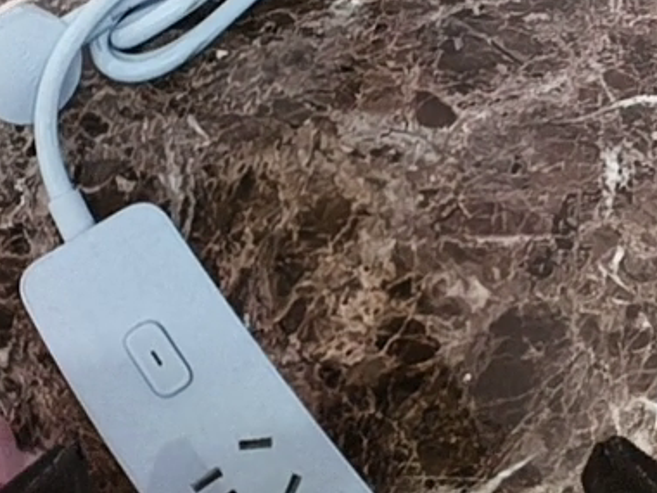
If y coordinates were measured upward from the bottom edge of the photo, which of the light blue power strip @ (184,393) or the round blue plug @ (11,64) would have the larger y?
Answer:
the round blue plug
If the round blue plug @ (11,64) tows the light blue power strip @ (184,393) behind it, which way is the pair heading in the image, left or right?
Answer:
left
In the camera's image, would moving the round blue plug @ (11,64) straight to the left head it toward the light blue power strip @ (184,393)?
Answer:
no
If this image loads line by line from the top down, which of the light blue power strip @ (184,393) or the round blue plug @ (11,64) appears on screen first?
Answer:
the round blue plug
